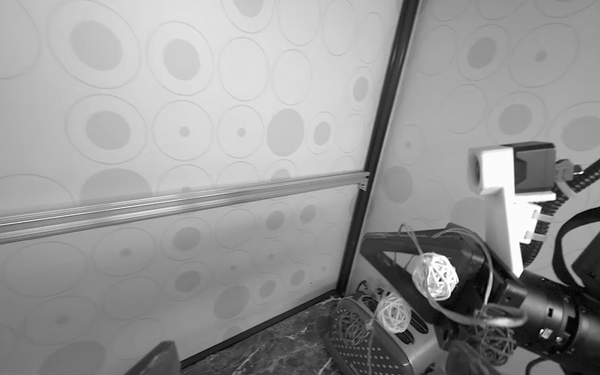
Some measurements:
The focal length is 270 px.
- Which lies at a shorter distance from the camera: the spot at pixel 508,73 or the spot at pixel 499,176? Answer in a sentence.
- In the comparison between the spot at pixel 508,73 and the spot at pixel 499,176, the closer to the camera is the spot at pixel 499,176.
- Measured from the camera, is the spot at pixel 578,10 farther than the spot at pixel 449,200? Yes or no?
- no
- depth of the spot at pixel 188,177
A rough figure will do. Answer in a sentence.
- From where the picture was taken, the spot at pixel 188,177 is about 549 millimeters away.
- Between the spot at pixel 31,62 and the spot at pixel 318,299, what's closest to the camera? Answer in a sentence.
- Of the spot at pixel 318,299 and the spot at pixel 31,62, the one nearer the lens is the spot at pixel 31,62.
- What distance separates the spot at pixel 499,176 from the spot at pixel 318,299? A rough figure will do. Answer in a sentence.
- Taking depth into account, the spot at pixel 499,176 and the spot at pixel 318,299 are 864 millimeters apart.
